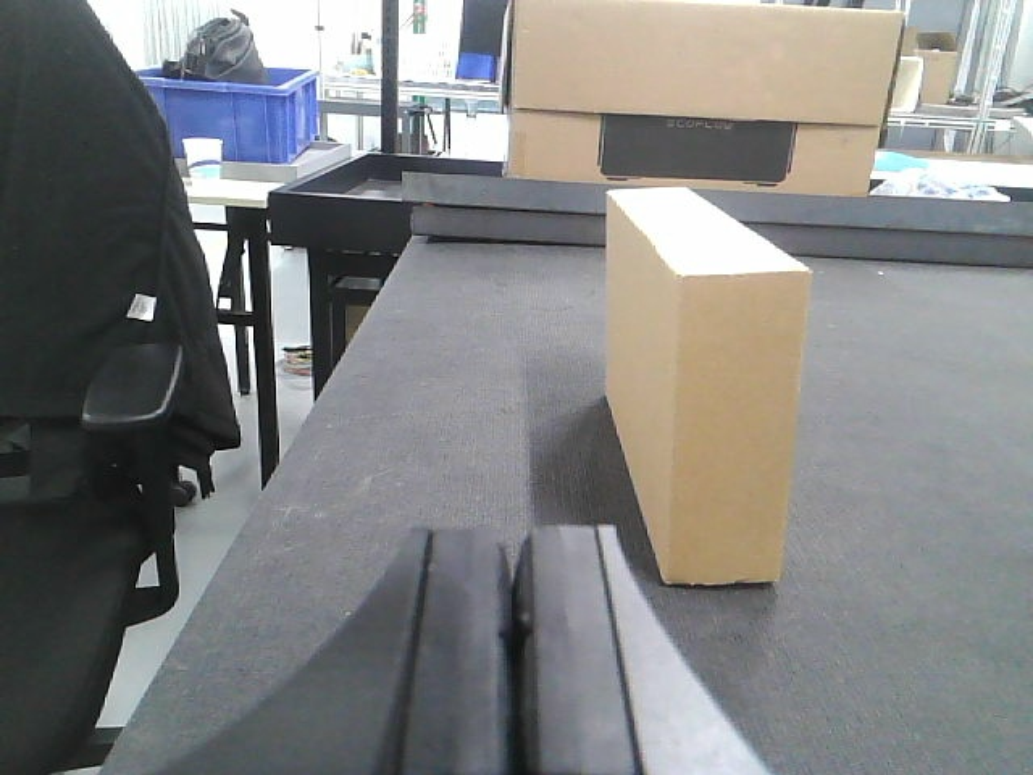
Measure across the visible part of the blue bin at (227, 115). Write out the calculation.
Physical size ~ 15.0 cm
Opposite edges: (227, 83), (227, 159)
Size in the image = 159 - 83 = 76 px
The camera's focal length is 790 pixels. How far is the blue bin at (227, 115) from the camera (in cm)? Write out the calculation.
Distance from the camera = focal length * physical size / size in the image = 790 * 15.0 / 76 = 155.9 cm
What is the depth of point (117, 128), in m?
0.984
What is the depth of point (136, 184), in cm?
100.6
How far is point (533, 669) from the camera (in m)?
0.078
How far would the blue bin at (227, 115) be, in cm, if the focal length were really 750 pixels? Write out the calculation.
Distance from the camera = focal length * physical size / size in the image = 750 * 15.0 / 76 = 148.0 cm
